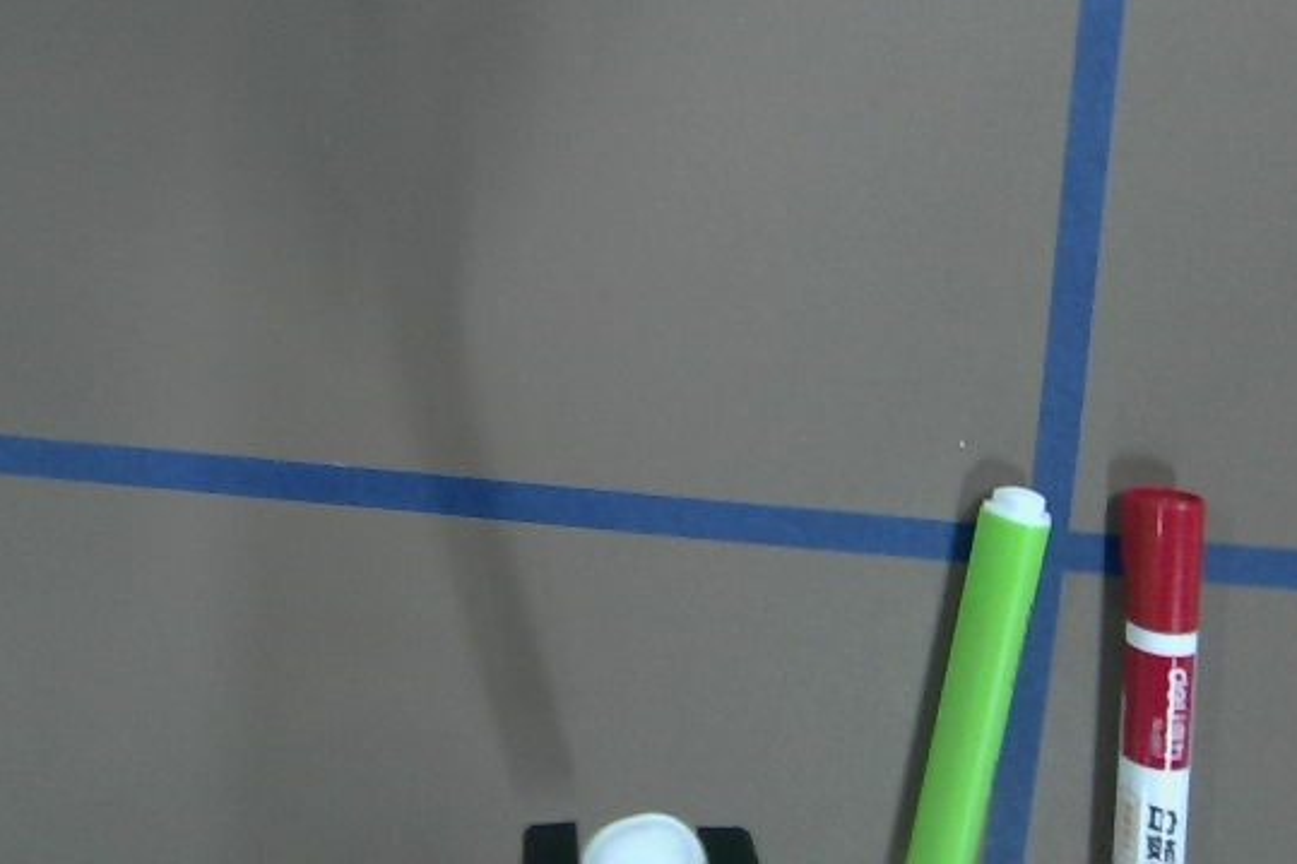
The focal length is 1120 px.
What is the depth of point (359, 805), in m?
0.284
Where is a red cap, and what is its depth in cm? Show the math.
Pixel: (1163, 516)
Edge pixels: (1163, 489), (1163, 631)
Size in pixels = 631 − 489 = 142 px
Physical size ≈ 3.3 cm
Distance = focal length × physical size / size in pixels = 1120 × 3.3 / 142 = 26.0 cm
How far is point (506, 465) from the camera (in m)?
0.274
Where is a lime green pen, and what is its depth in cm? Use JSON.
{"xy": [1014, 521], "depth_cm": 25.8}
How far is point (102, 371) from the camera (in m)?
0.277
